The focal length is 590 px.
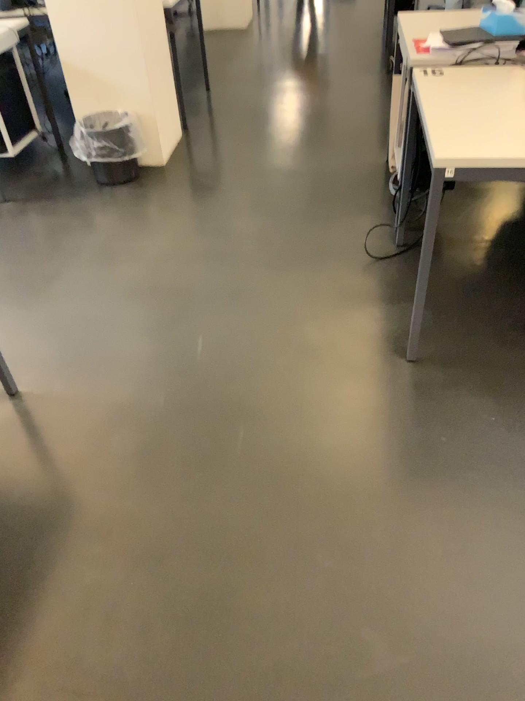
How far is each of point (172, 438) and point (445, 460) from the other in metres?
0.83

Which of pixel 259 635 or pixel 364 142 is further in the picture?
pixel 364 142

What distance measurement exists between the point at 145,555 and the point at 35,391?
80 centimetres

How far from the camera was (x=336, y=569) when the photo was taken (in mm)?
1467

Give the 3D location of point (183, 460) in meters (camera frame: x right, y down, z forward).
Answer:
(-0.24, 0.35, 1.77)

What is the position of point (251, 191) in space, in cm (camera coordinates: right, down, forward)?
(-5, -80, 311)

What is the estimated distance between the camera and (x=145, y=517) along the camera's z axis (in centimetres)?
162

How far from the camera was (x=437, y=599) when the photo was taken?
54.9 inches

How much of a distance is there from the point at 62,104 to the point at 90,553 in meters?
3.03

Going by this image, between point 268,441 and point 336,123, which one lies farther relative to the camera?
point 336,123

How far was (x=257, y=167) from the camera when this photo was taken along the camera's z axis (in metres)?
3.34

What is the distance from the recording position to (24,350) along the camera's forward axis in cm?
221

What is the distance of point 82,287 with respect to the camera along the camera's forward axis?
98.9 inches

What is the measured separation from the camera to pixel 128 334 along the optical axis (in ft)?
7.40

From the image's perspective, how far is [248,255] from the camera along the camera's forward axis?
263cm

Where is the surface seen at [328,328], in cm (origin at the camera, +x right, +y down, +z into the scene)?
(25, -5, 220)

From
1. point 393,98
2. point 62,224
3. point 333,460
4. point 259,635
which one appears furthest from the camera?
point 62,224

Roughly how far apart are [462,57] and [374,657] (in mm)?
2080

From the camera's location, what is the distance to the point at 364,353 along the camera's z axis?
2.08m

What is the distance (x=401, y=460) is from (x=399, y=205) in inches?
50.8

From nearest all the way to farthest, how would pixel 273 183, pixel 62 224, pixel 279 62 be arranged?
pixel 62 224, pixel 273 183, pixel 279 62

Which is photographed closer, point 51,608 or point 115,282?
point 51,608

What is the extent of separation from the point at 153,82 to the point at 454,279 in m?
1.94
